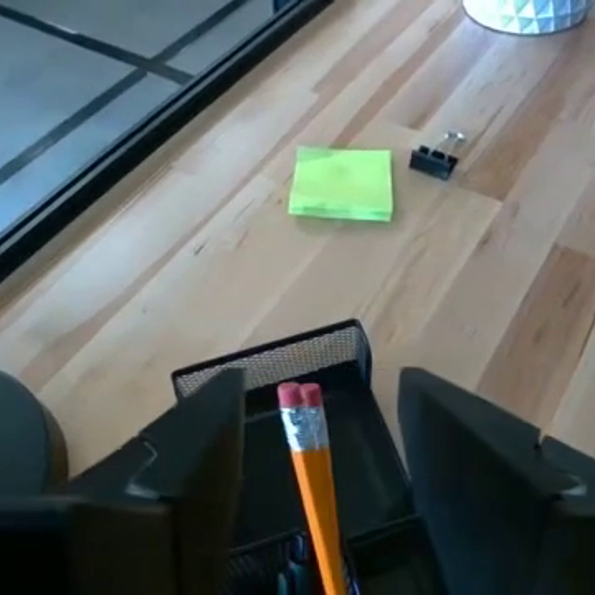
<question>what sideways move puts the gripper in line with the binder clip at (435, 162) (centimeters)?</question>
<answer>right by 10.7 cm</answer>
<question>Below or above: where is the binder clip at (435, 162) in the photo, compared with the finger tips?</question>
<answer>above</answer>
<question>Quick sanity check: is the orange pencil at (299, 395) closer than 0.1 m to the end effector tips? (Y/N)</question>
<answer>Y</answer>
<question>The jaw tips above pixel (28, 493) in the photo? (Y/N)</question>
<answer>Y</answer>
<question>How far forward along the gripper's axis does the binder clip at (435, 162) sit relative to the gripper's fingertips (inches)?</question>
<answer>13.0 in</answer>
